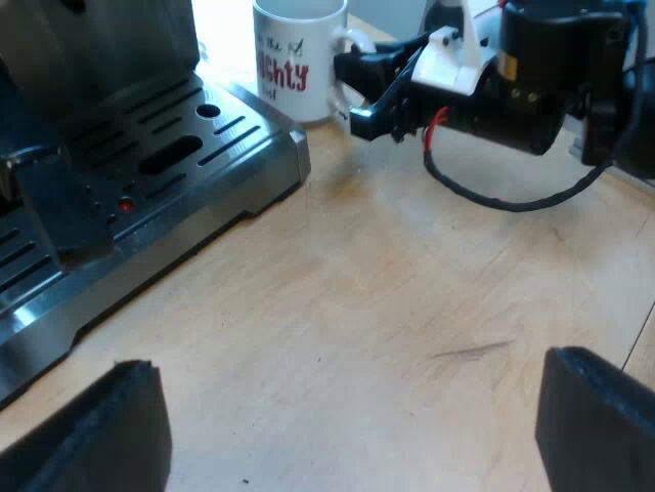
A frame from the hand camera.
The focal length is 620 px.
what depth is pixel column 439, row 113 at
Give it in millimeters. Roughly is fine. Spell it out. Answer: four hundred forty-one millimetres
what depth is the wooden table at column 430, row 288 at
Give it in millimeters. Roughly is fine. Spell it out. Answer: four hundred eighty-three millimetres
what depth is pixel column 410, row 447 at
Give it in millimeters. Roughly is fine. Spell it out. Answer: three hundred ninety-five millimetres
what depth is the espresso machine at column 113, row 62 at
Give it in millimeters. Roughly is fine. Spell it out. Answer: four hundred fifty-six millimetres
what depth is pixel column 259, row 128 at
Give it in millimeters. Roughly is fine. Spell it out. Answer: four hundred eighty-five millimetres
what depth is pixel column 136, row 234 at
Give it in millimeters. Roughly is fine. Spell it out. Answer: four hundred two millimetres
